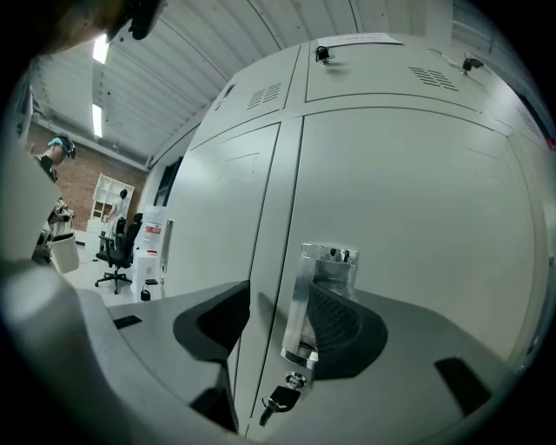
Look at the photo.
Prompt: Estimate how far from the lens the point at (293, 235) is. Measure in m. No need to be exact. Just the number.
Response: 0.11

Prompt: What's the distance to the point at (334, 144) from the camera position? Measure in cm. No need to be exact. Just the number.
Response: 11

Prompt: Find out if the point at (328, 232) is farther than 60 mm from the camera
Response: yes

